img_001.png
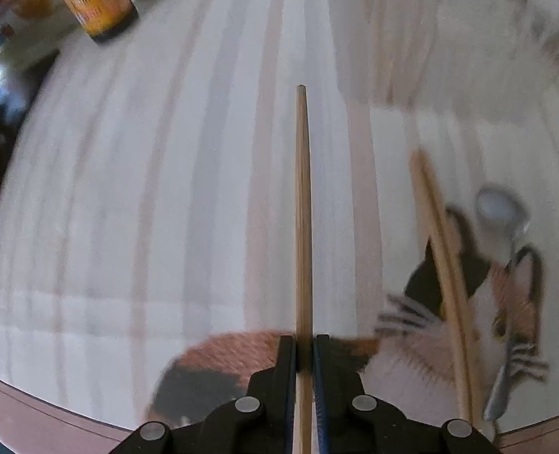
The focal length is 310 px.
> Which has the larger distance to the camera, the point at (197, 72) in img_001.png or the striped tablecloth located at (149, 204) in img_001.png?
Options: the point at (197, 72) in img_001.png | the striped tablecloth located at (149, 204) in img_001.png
the point at (197, 72) in img_001.png
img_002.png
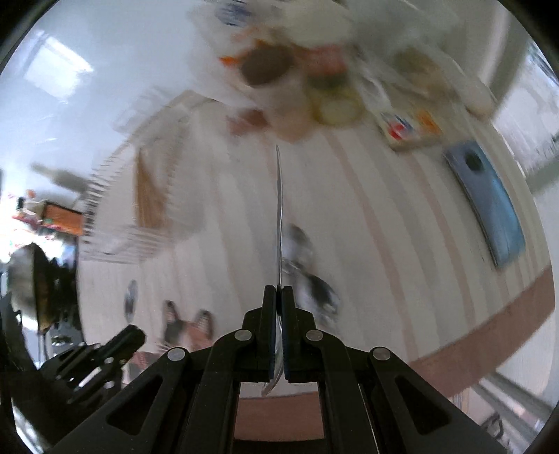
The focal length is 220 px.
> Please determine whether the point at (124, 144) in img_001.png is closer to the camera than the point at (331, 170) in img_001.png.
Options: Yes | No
No
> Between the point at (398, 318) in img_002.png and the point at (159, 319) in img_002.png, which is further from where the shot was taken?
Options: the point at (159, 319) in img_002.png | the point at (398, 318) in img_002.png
the point at (159, 319) in img_002.png
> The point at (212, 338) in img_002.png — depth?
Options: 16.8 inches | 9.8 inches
9.8 inches
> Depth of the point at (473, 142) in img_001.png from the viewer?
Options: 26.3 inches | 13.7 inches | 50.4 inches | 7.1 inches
7.1 inches
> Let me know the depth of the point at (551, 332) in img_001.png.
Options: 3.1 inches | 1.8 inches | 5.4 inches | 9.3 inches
5.4 inches
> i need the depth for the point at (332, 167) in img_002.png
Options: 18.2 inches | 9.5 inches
9.5 inches
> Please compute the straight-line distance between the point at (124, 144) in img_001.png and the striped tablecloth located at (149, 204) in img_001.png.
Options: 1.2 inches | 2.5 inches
2.5 inches
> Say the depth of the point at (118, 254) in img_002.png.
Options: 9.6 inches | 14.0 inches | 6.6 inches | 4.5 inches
9.6 inches
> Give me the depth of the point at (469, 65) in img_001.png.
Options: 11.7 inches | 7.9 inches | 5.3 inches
7.9 inches
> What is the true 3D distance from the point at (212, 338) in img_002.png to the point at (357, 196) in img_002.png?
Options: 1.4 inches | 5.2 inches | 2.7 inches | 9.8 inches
9.8 inches
